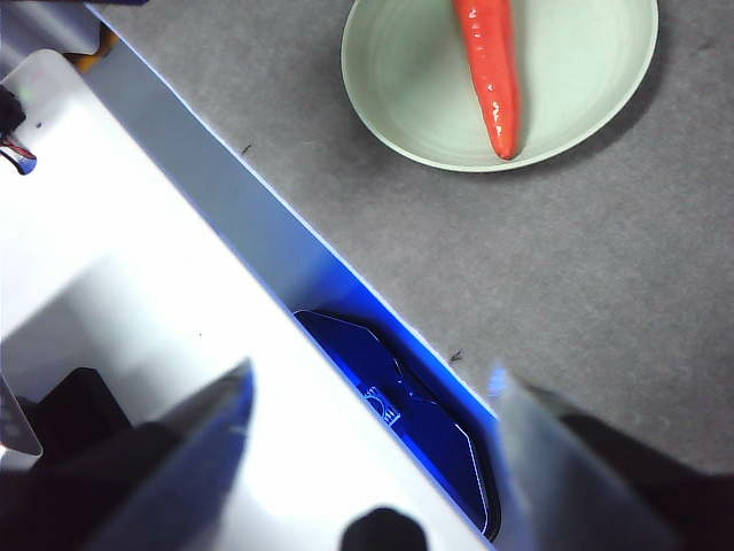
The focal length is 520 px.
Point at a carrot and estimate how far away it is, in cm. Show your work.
Position in the image: (485, 20)
Edges: (472, 80), (517, 76)
Apparent size = √((517 − 472)² + (80 − 76)²) = 45 px
Actual size ≈ 2.7 cm
Depth = focal length × actual size / apparent size = 520 × 2.7 / 45 = 31.2 cm
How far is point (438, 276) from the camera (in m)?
0.326
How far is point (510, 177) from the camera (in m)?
0.332
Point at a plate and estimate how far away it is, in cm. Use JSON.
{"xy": [585, 51], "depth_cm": 33.6}
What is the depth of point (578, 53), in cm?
33.7
